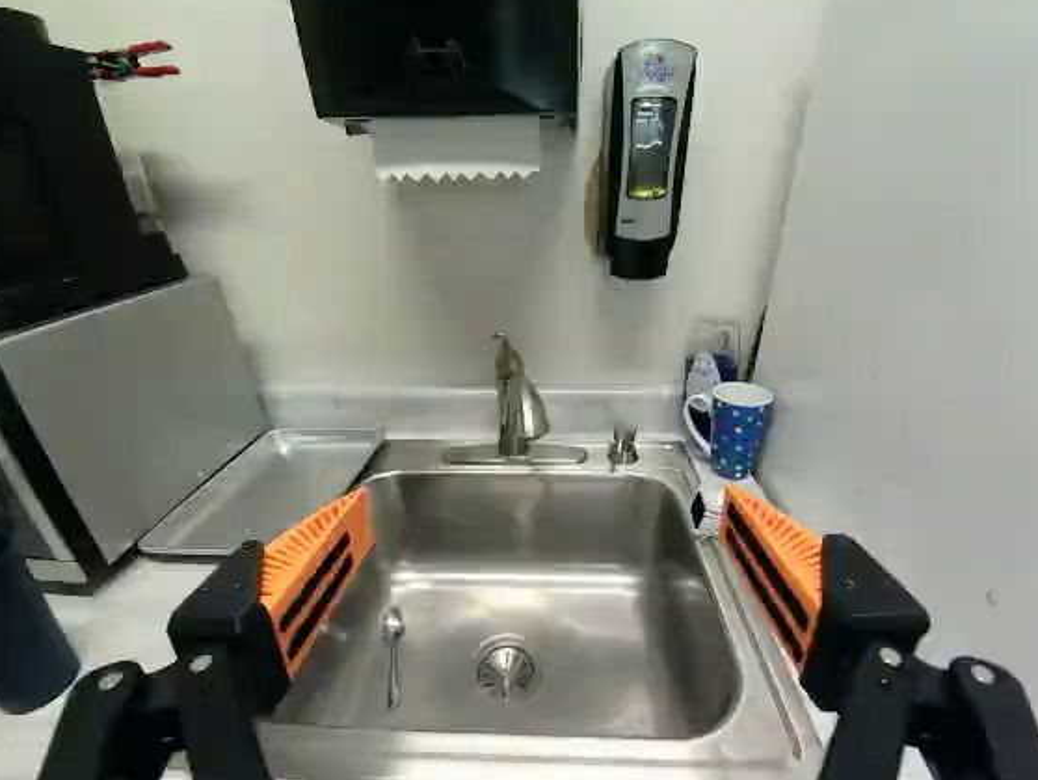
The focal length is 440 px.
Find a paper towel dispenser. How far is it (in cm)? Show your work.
Location: (434, 28)
Opposite edges: (296, 27), (577, 27)
Size in pixels = 577 - 296 = 281 px
Real size ≈ 26.4 cm
Distance from the camera = focal length × real size / size in pixels = 440 × 26.4 / 281 = 41.3 cm
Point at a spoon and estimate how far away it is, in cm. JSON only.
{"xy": [391, 656], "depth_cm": 65.0}
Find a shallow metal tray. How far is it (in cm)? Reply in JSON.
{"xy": [274, 494], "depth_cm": 67.3}
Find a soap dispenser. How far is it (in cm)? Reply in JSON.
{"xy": [650, 157], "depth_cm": 54.9}
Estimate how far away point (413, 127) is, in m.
0.471
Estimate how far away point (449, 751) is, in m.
0.369
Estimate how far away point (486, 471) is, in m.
0.712
